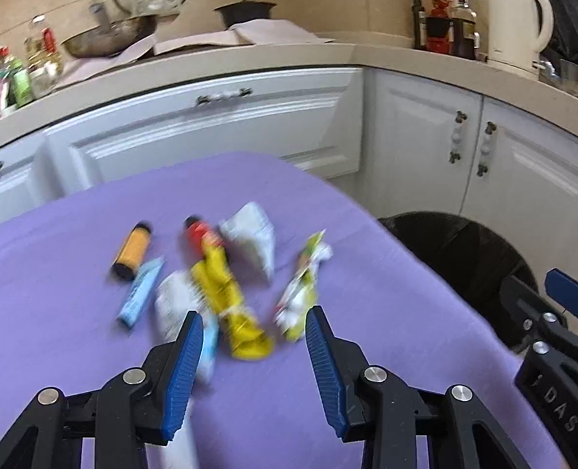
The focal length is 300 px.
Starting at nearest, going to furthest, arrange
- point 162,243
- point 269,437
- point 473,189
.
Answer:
point 269,437, point 162,243, point 473,189

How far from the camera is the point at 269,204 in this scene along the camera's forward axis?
1.069 ft

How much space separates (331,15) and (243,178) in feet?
2.934

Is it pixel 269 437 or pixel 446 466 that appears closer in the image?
pixel 446 466

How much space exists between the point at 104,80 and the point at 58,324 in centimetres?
51.4

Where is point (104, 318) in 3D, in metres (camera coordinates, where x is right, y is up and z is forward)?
(-0.145, -0.067, 0.199)

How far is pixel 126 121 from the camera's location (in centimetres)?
51.0

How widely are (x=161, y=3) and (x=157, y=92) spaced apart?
0.621 metres

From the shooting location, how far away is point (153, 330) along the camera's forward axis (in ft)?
0.632

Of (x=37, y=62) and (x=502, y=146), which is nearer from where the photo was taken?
(x=502, y=146)

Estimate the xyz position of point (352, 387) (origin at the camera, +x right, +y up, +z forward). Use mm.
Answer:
(18, -42, 74)

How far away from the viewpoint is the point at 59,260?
25.8 centimetres

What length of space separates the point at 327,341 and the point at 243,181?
0.309 meters

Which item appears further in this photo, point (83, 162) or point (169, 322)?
point (83, 162)

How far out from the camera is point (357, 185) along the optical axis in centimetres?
95.1

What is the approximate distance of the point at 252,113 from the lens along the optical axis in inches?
25.01

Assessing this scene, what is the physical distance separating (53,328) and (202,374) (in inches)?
5.84

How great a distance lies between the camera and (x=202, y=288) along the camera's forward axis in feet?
0.655

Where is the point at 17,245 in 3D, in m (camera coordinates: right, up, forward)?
(-0.360, -0.011, 0.279)

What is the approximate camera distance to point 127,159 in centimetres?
55.2

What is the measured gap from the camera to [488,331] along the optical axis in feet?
0.582

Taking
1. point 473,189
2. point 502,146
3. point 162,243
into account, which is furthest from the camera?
point 473,189

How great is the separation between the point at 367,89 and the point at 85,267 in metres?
0.783
